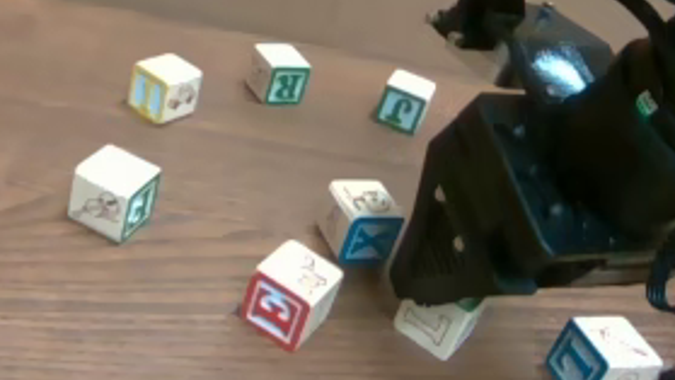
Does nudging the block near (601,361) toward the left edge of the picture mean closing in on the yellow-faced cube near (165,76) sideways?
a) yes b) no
a)
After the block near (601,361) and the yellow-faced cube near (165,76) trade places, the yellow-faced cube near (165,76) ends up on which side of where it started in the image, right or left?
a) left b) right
b)
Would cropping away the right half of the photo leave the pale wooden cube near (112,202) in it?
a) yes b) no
a)
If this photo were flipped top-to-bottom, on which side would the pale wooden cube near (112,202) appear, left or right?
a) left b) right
a)
